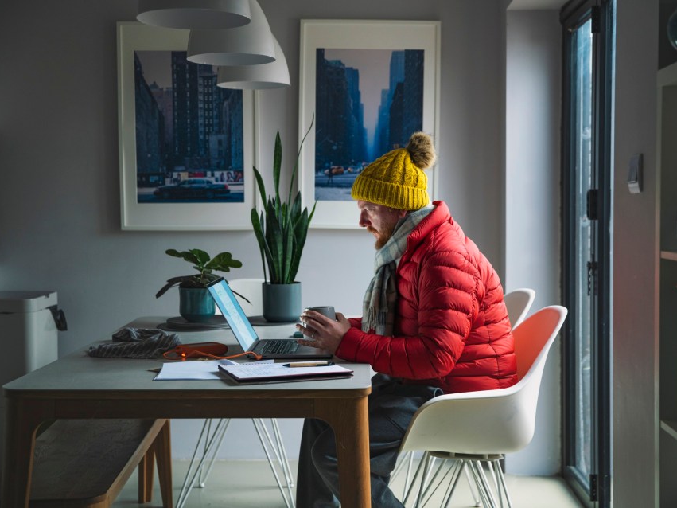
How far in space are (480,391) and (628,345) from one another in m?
0.49

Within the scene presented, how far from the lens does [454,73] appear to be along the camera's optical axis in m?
3.75

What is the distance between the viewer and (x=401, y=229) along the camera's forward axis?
2.42 m

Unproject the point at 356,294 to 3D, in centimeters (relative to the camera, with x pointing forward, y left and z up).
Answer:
(383, -9, -20)

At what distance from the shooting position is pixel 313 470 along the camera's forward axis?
8.74 ft

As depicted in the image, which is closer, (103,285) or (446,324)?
(446,324)

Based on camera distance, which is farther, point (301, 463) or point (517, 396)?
point (301, 463)

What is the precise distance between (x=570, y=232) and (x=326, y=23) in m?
1.52

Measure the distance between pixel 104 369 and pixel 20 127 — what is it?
7.20ft

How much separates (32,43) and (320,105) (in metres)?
1.44

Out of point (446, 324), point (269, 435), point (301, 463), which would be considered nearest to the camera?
point (446, 324)

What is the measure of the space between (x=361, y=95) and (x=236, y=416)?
2.27 m

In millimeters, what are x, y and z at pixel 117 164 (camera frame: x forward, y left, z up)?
(3804, 1089, 441)

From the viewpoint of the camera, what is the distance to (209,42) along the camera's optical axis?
2.37 m

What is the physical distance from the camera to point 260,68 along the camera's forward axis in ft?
9.11

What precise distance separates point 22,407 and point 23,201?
226 centimetres

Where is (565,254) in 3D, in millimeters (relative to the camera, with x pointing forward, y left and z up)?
(3482, -1034, -2)

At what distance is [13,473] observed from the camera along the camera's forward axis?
1.79m

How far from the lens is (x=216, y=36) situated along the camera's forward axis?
2.37m

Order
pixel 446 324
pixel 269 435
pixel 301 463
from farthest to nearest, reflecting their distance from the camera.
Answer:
pixel 269 435, pixel 301 463, pixel 446 324

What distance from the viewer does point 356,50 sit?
3.71 m

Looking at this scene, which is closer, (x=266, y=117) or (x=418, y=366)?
(x=418, y=366)

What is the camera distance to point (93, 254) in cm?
385
